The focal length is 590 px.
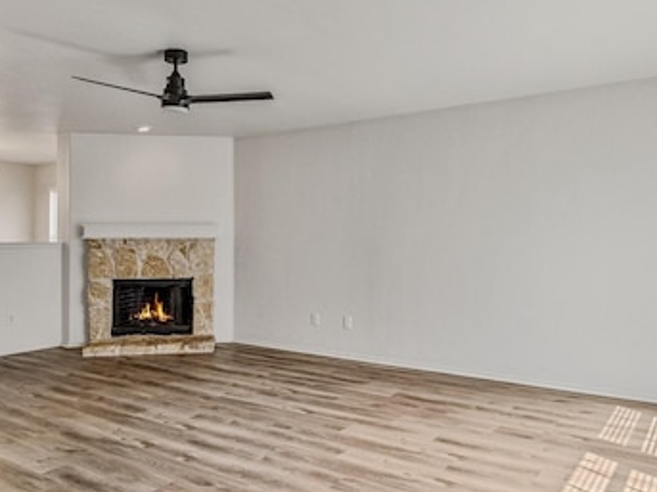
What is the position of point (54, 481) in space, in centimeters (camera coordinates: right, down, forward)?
(-147, 126, 307)

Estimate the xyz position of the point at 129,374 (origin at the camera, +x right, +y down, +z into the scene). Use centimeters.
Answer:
(-191, 122, 549)

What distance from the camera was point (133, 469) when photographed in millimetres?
3244

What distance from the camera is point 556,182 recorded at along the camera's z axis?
198 inches

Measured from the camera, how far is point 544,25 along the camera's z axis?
11.5 feet

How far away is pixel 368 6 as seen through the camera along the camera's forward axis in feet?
10.5

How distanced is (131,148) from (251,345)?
109 inches

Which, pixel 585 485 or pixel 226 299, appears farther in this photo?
pixel 226 299

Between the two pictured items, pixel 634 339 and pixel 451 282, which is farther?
pixel 451 282

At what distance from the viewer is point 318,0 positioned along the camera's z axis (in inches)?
123

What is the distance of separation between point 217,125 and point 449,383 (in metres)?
3.57

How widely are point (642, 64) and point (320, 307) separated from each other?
3777mm

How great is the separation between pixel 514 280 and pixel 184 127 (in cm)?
383

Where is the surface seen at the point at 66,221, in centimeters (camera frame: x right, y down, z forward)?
(-311, -29, 682)

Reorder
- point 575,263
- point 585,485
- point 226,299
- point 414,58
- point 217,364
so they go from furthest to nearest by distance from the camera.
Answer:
point 226,299
point 217,364
point 575,263
point 414,58
point 585,485

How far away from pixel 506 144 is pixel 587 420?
94.8 inches

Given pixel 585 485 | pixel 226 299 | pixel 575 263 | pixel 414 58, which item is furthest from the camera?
pixel 226 299

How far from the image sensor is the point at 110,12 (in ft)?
10.5

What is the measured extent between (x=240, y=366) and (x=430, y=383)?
6.21 ft

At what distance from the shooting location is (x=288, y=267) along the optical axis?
6.74 meters

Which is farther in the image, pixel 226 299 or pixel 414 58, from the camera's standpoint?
pixel 226 299

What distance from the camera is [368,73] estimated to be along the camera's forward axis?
176 inches

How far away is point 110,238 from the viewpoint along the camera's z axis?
21.8 ft
